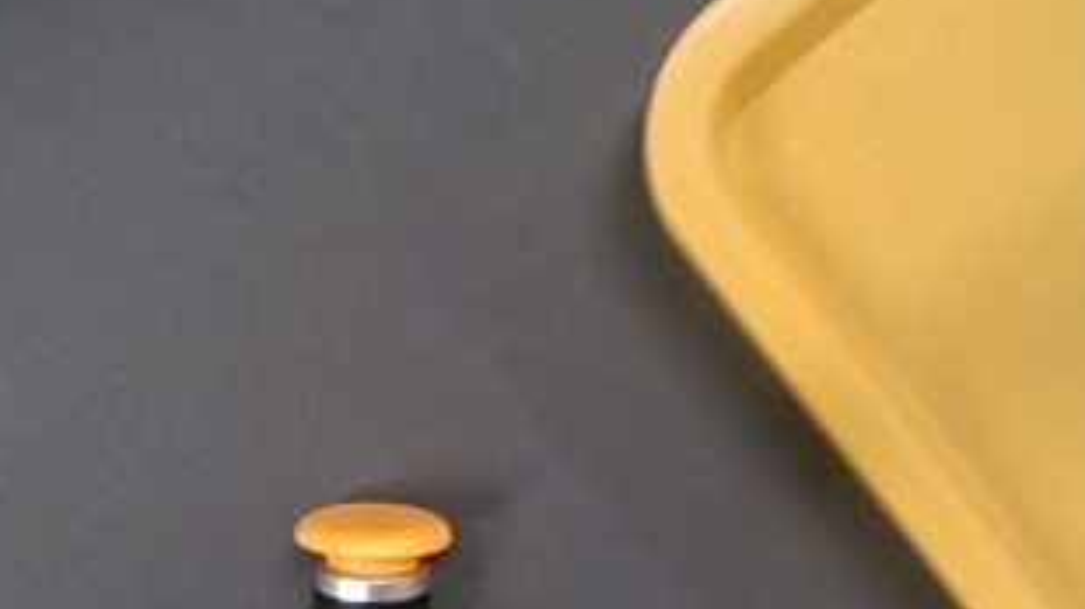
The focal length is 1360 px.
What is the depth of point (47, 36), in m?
0.33
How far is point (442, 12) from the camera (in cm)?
33.2
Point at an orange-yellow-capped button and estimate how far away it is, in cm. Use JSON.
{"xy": [365, 537], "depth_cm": 33.1}
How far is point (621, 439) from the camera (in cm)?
35.5
